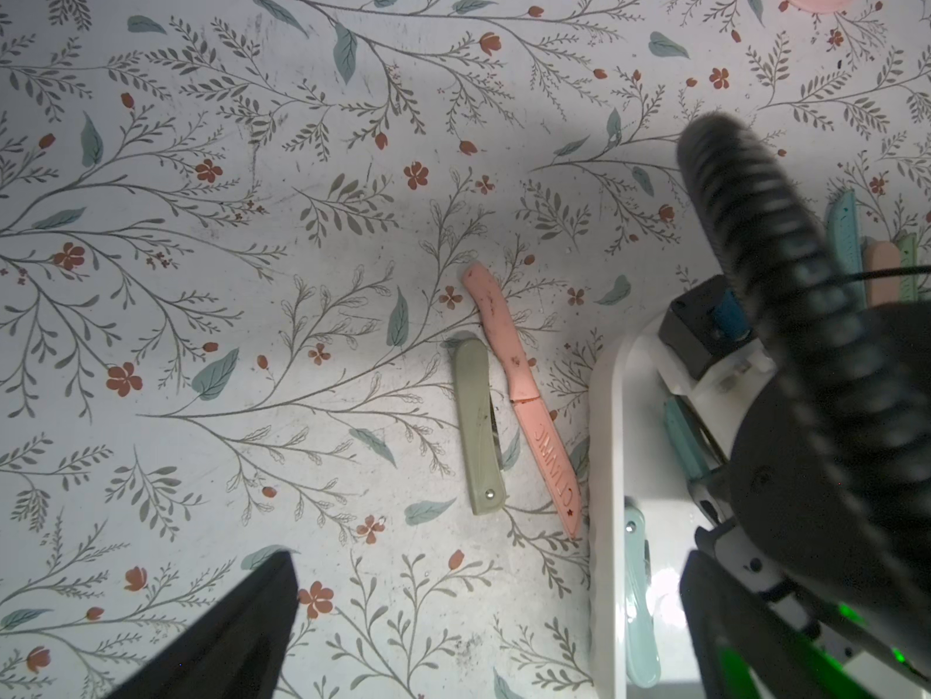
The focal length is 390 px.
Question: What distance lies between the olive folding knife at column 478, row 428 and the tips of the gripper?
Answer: 145 millimetres.

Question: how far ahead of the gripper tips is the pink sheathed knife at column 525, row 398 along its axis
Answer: 146 millimetres.

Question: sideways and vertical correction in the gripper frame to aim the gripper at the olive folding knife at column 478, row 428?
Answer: Left: 5 millimetres, down: 62 millimetres.

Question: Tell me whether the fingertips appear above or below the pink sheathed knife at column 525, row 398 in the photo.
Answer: Below.

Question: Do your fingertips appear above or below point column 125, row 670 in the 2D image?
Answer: Above.

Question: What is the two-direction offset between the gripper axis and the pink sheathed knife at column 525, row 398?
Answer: Right: 25 millimetres, down: 52 millimetres.

